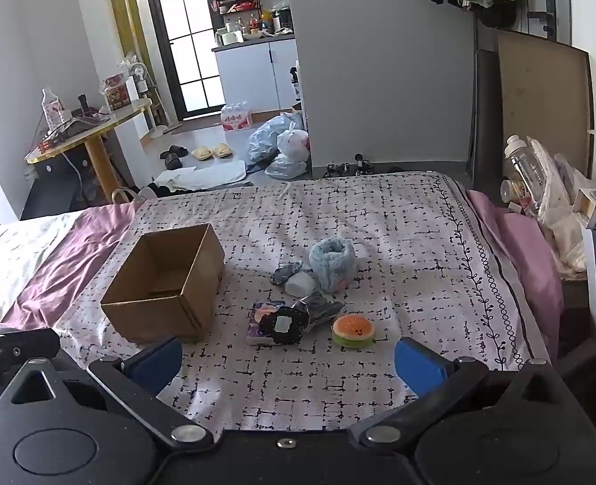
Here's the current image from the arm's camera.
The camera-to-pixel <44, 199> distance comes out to 1258 mm.
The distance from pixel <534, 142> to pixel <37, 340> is 834 mm.
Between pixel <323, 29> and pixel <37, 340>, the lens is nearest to pixel <37, 340>.
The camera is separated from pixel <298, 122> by 1826 mm.
